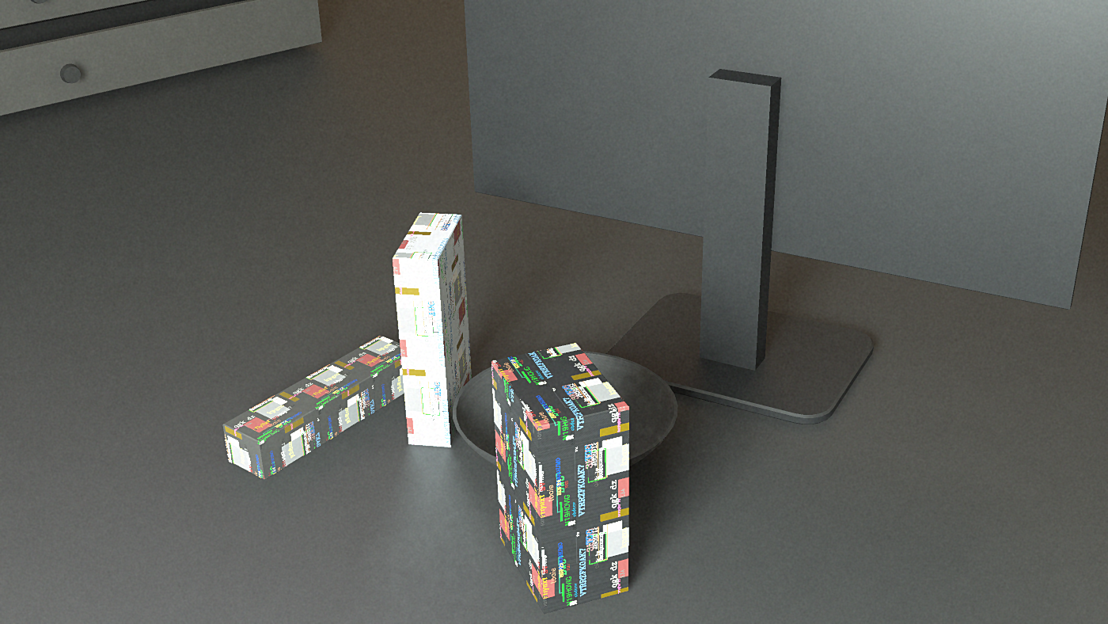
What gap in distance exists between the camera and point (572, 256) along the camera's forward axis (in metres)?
1.48

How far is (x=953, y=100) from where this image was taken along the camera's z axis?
1070 mm

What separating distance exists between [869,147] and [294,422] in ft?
1.73

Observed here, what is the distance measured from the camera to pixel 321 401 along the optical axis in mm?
1154

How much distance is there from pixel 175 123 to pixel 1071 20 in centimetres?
126.1

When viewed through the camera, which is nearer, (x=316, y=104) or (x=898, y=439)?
(x=898, y=439)

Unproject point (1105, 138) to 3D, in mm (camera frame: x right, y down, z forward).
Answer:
(710, -224, 1748)

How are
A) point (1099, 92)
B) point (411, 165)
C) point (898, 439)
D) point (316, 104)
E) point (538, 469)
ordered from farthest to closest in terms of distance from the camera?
point (316, 104), point (411, 165), point (898, 439), point (1099, 92), point (538, 469)

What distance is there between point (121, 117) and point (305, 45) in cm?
35.6

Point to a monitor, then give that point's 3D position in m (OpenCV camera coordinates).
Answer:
(799, 157), at (0.209, -0.132, 1.154)

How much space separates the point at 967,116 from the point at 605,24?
320 mm

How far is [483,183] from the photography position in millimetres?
1329

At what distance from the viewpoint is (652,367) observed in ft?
4.09

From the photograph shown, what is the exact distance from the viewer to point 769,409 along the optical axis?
1183 millimetres

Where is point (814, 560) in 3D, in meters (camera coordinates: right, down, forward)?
(0.195, 0.185, 1.013)

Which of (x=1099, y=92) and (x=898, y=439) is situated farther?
(x=898, y=439)

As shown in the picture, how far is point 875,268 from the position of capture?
116.5cm

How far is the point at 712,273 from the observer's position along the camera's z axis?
1.22m
